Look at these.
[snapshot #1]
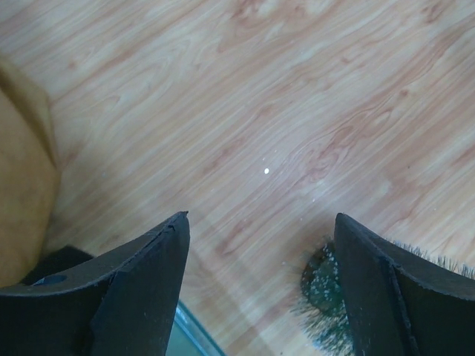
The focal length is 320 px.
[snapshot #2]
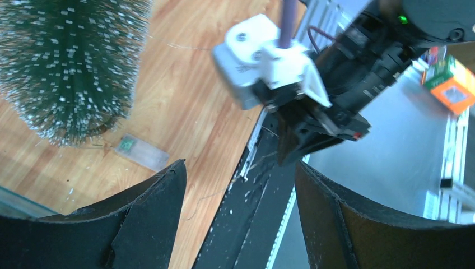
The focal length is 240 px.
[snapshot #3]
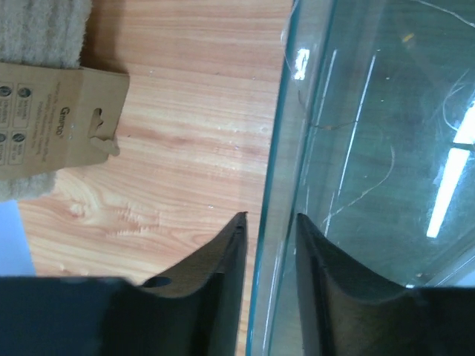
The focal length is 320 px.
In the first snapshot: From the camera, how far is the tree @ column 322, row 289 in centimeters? 36.0
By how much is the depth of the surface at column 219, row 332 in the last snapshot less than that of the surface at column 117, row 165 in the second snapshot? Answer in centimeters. 30.9
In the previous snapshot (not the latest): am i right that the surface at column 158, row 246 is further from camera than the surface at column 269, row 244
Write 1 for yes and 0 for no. 0
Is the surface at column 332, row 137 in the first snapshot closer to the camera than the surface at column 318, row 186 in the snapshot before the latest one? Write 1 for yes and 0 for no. 0
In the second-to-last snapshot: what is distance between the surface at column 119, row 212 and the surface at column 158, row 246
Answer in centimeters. 3.6
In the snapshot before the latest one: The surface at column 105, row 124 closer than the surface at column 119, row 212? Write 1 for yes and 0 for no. 0
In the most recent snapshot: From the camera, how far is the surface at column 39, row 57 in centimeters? 18.4
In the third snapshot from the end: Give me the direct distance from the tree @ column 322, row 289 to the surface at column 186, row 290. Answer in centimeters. 15.3
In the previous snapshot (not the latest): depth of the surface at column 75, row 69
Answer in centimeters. 19.3
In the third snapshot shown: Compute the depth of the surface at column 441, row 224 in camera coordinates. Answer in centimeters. 19.8
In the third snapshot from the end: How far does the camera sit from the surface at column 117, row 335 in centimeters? 7.8
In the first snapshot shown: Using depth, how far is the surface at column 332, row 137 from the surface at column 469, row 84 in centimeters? 19.6
